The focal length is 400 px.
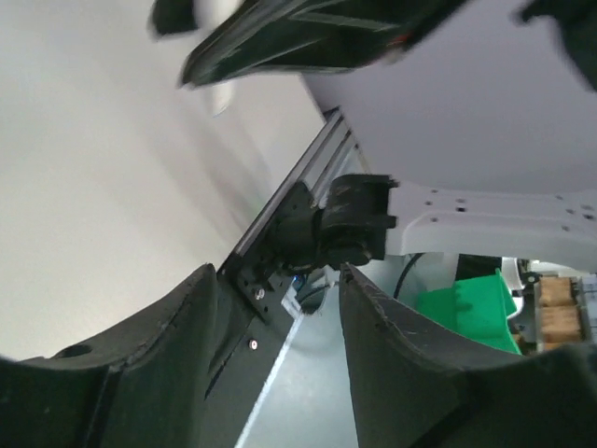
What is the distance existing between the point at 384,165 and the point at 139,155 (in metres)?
0.486

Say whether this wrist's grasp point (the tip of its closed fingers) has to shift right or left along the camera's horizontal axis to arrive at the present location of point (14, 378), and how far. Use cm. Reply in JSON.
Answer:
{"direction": "left", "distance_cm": 2.1}

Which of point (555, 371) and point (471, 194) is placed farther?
point (471, 194)

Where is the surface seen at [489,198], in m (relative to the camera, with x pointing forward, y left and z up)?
(0.382, -0.178, 0.024)

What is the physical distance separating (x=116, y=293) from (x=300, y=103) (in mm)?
408

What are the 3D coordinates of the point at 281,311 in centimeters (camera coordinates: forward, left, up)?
(46.5, 2.1, -10.1)

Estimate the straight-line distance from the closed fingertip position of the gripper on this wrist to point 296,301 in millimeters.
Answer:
353

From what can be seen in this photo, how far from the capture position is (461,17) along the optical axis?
55.5cm

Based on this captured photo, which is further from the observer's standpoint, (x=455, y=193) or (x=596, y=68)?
(x=455, y=193)

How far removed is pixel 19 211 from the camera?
27.2cm

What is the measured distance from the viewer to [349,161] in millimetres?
688

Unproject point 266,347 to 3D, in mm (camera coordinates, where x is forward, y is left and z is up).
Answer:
(435, 35, -135)

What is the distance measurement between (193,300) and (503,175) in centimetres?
68.4

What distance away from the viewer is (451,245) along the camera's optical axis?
0.389 m

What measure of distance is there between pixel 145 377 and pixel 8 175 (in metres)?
0.277

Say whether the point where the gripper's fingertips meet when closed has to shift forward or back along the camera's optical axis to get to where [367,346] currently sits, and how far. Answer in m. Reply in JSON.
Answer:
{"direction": "back", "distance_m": 0.052}

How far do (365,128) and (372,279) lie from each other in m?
0.262

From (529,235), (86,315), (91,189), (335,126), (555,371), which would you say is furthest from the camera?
(335,126)

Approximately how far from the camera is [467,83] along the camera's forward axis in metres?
0.606

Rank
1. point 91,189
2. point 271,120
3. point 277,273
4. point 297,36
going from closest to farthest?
point 297,36, point 91,189, point 277,273, point 271,120

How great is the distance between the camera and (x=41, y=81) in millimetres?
304

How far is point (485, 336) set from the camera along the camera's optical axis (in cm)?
67.4

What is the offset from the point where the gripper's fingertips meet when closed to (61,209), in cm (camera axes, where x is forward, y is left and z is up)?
(14.7, 17.3, 2.9)

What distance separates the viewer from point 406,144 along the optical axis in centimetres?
69.9

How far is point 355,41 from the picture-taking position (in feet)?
0.486

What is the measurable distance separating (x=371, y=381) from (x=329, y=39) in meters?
0.113

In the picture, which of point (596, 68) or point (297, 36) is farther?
point (596, 68)
